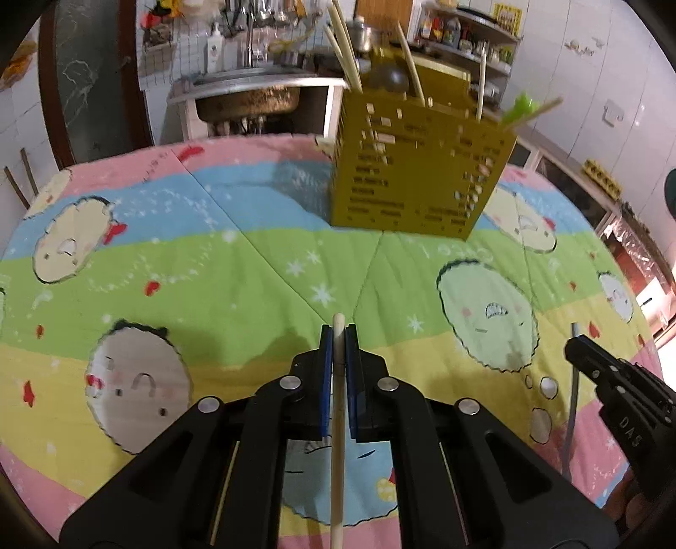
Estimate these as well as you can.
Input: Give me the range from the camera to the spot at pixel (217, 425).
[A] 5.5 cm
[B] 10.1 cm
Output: A
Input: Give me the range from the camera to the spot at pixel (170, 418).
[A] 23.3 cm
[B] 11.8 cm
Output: B
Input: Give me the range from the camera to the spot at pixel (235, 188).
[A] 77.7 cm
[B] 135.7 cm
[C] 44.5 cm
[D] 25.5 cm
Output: D
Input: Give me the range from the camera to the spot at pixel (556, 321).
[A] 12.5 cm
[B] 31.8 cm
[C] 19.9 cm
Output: C
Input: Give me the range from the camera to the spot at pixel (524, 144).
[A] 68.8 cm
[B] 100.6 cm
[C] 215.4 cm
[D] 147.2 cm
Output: B
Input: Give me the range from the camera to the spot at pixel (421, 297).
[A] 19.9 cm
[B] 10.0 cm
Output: A
